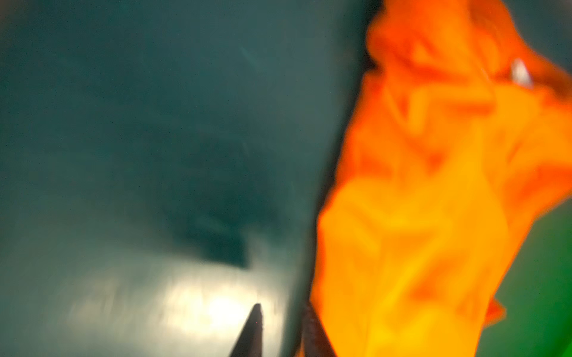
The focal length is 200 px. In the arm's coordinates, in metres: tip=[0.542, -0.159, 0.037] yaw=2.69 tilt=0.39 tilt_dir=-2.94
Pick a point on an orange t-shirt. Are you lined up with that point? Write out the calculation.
Orange t-shirt: at (455, 162)
Going straight down, the gripper lands at: (270, 268)
Gap right in the picture ≈ 0.107 m
Gap up in the picture ≈ 0.054 m
Picture right, in the arm's axes = (cos(yaw), sin(yaw)) = (cos(2.69), sin(2.69)) = (-0.900, 0.436)
Picture up, in the arm's axes = (-sin(yaw), cos(yaw)) = (-0.436, -0.900)
Move = gap right × picture right + gap up × picture up = 0.107 × (-0.900, 0.436) + 0.054 × (-0.436, -0.900) = (-0.120, -0.002) m
New position = tip + move = (0.542, -0.159) + (-0.120, -0.002) = (0.422, -0.161) m
Length of the move = √((-0.120)² + (-0.002)²) = 0.120 m
Lined up (within 0.02 m)? 0.120 ≥ 0.02, so no
